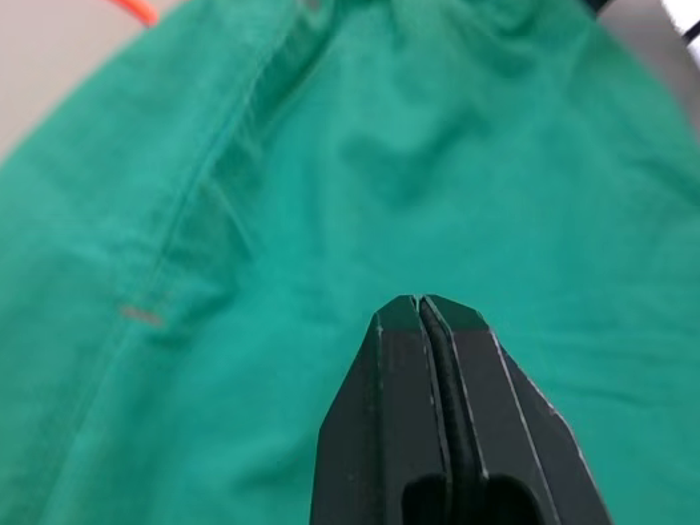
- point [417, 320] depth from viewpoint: 78 mm
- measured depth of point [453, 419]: 64 mm
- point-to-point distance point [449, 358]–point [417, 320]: 9 mm
